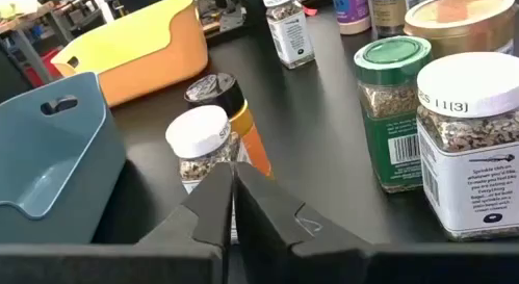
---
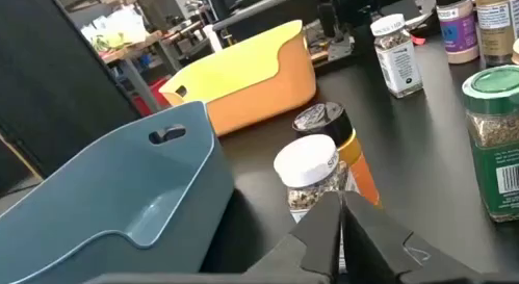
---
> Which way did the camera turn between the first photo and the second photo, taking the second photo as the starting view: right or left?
Right
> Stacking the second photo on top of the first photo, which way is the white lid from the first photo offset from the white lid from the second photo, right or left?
Left
